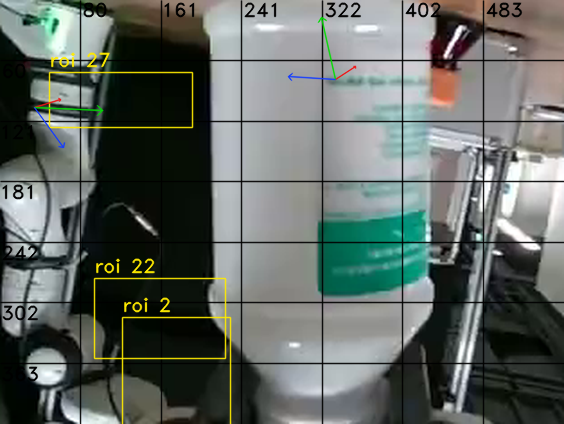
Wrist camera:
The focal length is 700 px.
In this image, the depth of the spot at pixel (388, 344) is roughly 13 cm.
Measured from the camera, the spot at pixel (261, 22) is 12 cm away.
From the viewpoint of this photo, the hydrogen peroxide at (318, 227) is 12 cm away.
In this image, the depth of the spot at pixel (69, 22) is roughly 127 cm.
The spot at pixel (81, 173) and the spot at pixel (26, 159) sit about 12 cm from each other.
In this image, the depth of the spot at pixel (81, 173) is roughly 139 cm.
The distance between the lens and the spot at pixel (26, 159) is 130 cm.
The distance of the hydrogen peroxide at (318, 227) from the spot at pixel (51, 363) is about 134 cm.
